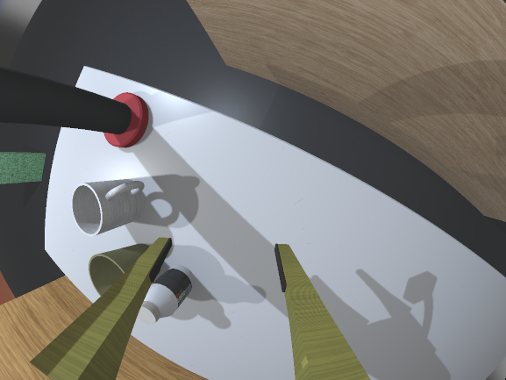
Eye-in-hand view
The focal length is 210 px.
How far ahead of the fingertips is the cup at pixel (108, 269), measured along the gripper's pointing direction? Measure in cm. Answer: 10.5
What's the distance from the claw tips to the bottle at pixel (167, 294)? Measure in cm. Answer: 17.4
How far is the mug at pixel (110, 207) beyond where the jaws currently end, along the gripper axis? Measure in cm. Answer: 10.5
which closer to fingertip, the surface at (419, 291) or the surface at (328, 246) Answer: surface at (328, 246)
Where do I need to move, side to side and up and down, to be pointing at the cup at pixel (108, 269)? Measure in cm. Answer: left 19.8, down 14.9
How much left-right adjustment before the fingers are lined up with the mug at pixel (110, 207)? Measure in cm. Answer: left 15.6
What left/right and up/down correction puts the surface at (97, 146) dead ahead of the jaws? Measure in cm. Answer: left 25.5, up 2.6
